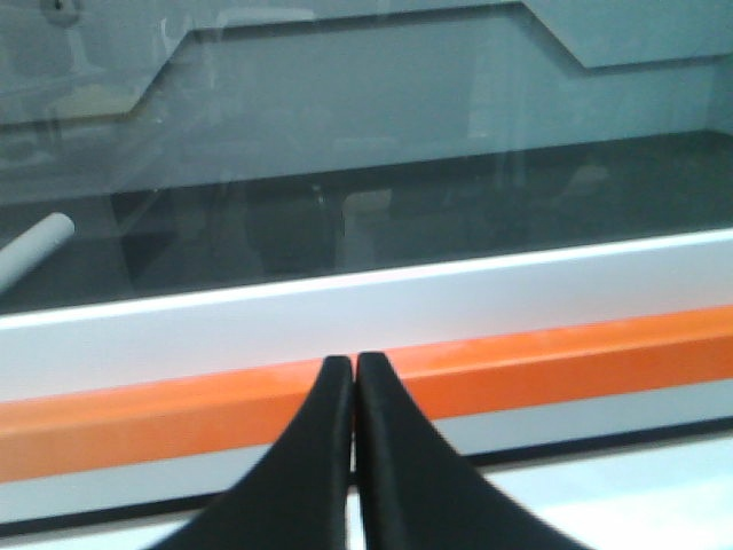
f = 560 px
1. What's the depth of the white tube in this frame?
~669 millimetres
